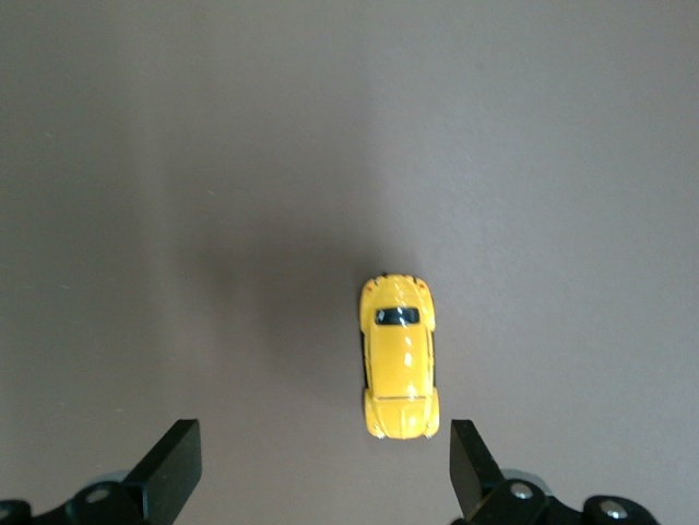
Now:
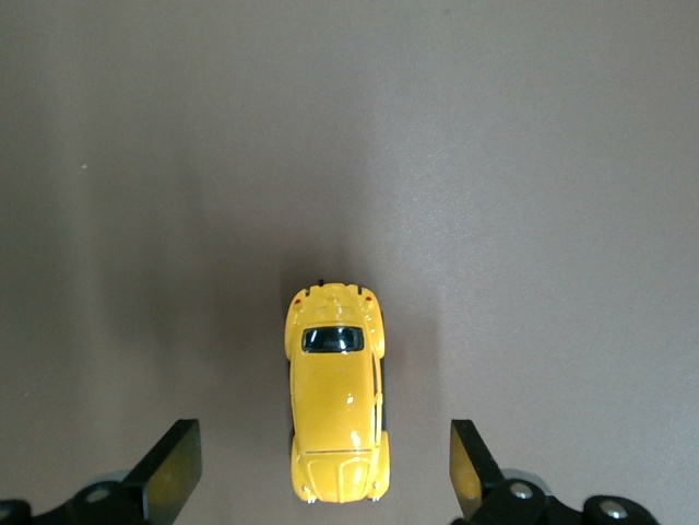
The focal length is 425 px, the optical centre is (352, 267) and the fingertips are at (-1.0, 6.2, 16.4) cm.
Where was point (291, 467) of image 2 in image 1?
[364, 411]
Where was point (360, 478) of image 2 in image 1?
[416, 421]
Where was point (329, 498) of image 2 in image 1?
[394, 435]
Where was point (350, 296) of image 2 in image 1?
[408, 285]
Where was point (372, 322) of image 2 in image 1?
[425, 303]
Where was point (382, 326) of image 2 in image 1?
[433, 307]
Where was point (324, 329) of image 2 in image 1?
[390, 309]
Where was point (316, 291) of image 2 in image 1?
[382, 281]
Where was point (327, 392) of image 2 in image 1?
[393, 355]
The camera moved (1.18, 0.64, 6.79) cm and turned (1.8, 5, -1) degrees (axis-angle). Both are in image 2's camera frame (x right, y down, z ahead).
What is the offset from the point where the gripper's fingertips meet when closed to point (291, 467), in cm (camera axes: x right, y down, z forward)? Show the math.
Same point in image 1: (364, 411)
Lens distortion: small
Corrected for the turn = (364, 411) rotated by (-1.8, -5, 1) degrees = (324, 426)
Parallax in y = 426 − 467 = -41 px
Pixels from centre = 426 − 267 = 159 px
Depth = (focal length × move down − pixels from centre × move ahead) / parallax = (425 × 0.64 − 159 × 6.79) / (-41) = (272 − 1079.61) / (-41) = -807.61 / (-41) = 19.7 cm
Right of the camera = (x − centre x) × depth / focal length = (291 − 352) × 19.7 / 425 = -2.8 cm
Down from the camera = (y − centre y) × depth / focal length = (467 − 267) × 19.7 / 425 = 9.3 cm
Offset = (right, down, depth) − fingertips = (-2.8, 9.3, 19.7) − (-1.0, 6.2, 16.4) = (-1.8, 3.1, 3.3) cm
Between the fingers? no
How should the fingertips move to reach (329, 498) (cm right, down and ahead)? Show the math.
Same point in image 1: (394, 435)
Lens distortion: small
Corrected for the turn = (394, 435) rotated by (-1.8, -5, 1) degrees = (354, 450)
Parallax in y = 450 − 498 = -48 px
Pixels from centre = 450 − 267 = 183 px
Depth = (focal length × move down − pixels from centre × move ahead) / parallax = (425 × 0.64 − 183 × 6.79) / (-48) = (272 − 1242.57) / (-48) = -970.57 / (-48) = 20.2 cm
Right of the camera = (x − centre x) × depth / focal length = (329 − 352) × 20.2 / 425 = -1.1 cm
Down from the camera = (y − centre y) × depth / focal length = (498 − 267) × 20.2 / 425 = 11.0 cm
Offset = (right, down, depth) − fingertips = (-1.1, 11.0, 20.2) − (-1.0, 6.2, 16.4) = (-0.1, 4.8, 3.8) cm
Between the fingers? no
